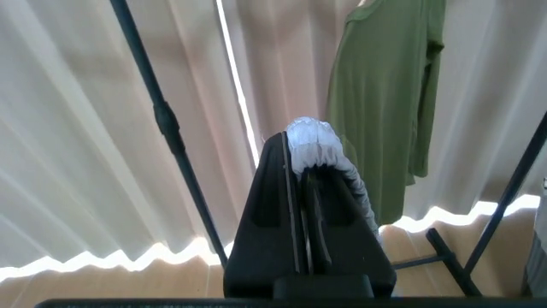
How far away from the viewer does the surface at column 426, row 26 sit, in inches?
20.3 in
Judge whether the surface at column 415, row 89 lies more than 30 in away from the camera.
No
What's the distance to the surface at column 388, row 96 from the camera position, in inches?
22.2 in
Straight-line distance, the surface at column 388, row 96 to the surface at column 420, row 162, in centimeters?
20.7 cm
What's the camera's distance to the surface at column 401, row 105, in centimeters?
57.4 cm
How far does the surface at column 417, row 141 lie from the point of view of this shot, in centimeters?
63.5 cm
